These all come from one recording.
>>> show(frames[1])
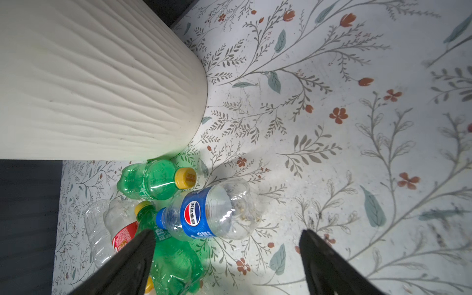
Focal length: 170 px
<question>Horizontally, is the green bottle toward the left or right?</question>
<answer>left</answer>
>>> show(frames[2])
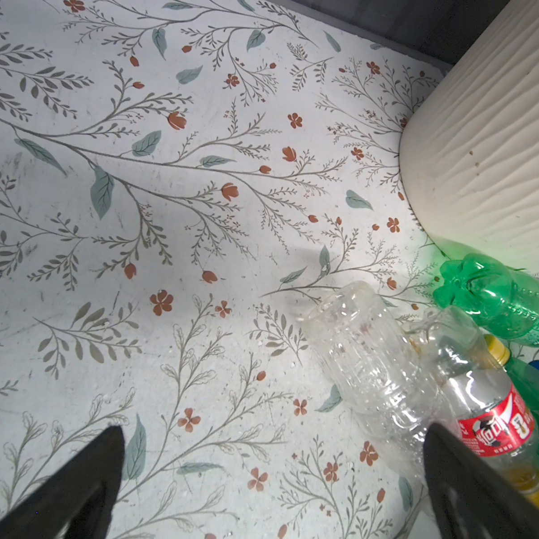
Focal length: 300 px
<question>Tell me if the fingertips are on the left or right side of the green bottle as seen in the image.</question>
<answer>left</answer>
